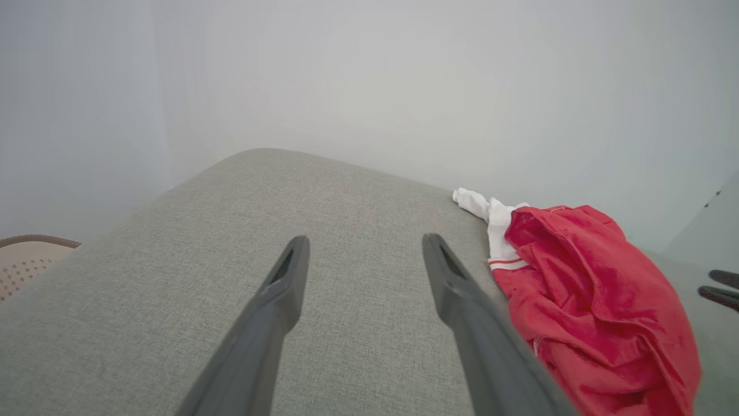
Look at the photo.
camera to the point at 196,323 distance pls
No need to be exact.
217 millimeters
camera to the point at 544,154 distance pls
No need to be exact.
624 millimeters
camera to the point at 402,296 distance pls
No need to be exact.
269 millimeters
camera to the point at 603,109 distance pls
No need to be exact.
564 millimeters
camera to the point at 150,54 distance pls
No need to be exact.
631 millimeters
